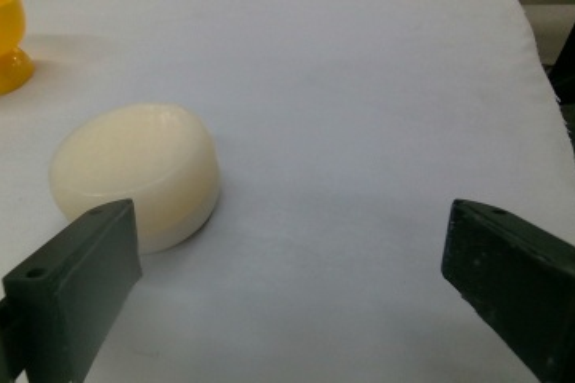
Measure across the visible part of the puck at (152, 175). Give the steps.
True size ≈ 7.0 cm
Opposite edges: (65, 137), (214, 203)
Apparent size = √((214 - 65)² + (203 - 137)²) = 163 px
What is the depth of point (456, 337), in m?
0.114
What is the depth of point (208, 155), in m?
0.142
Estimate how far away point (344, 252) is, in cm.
13.9
